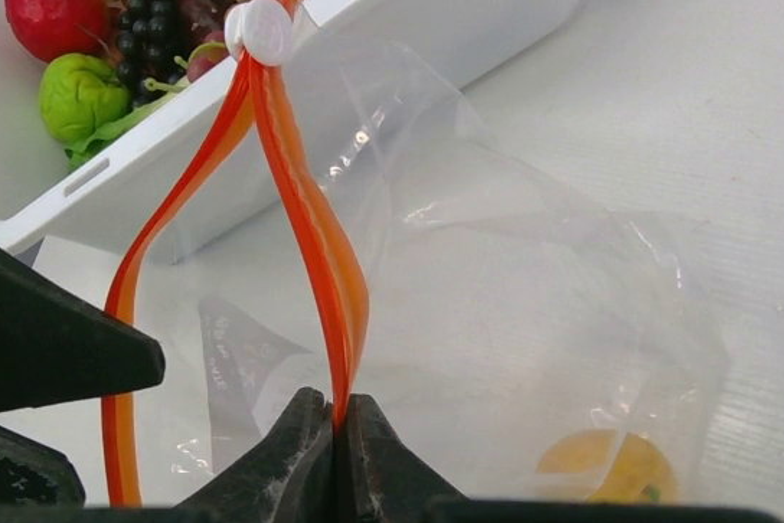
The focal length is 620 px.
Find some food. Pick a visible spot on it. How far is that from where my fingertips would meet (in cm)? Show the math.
Where the fingertips would meet: at (335, 408), depth ≈ 14.9 cm
Food: at (72, 32), depth ≈ 46.4 cm
Forward = object depth - fingertip depth = 46.4 - 14.9 = 31.5 cm
Right of the fingertips ≈ -20.3 cm
Down from the fingertips ≈ -24.4 cm
Total distance = sqrt(forward^2 + right^2 + down^2) = sqrt(31.5^2 + (-20.3)^2 + (-24.4)^2) = 44.7 cm
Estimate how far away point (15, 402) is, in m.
0.208
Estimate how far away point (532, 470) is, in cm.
33.6
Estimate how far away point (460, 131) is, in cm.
39.8
